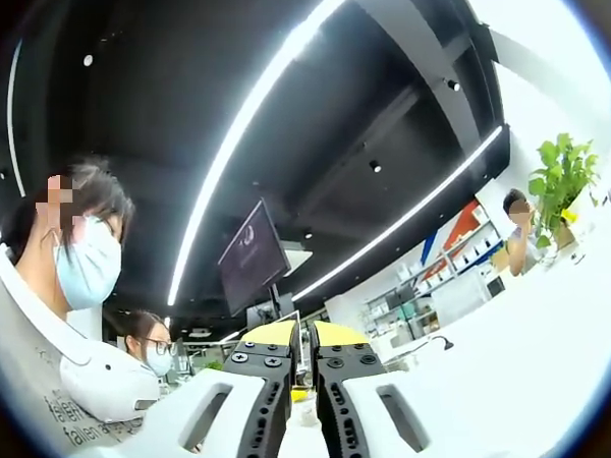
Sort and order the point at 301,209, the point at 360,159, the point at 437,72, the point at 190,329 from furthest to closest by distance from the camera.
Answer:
the point at 190,329 > the point at 301,209 > the point at 360,159 > the point at 437,72

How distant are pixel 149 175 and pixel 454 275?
611.6 cm

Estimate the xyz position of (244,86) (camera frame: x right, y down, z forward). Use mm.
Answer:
(-635, -1496, 1824)

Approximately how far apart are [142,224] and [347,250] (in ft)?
13.49

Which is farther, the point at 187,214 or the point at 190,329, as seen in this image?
the point at 190,329

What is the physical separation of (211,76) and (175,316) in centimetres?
592.8

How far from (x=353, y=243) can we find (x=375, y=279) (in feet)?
6.34

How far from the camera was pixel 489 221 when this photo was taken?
3619 millimetres

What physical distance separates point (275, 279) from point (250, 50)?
2119 mm

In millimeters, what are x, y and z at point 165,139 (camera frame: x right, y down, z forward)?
(-1660, -1049, 1992)

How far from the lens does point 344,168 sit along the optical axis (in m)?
2.89

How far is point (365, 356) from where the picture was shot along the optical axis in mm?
72

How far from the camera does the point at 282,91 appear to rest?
197.3cm

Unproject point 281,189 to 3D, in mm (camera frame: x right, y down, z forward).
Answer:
(-343, -562, 3038)

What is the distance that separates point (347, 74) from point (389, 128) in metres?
0.98

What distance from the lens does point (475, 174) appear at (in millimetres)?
3619

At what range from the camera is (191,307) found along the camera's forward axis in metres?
4.98

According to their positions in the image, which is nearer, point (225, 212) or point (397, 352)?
point (397, 352)

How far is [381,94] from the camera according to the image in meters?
2.15

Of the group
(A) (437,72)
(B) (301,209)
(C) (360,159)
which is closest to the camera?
(A) (437,72)

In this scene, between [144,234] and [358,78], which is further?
[144,234]

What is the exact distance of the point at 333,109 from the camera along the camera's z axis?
226.0cm

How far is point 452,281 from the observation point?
4.287ft
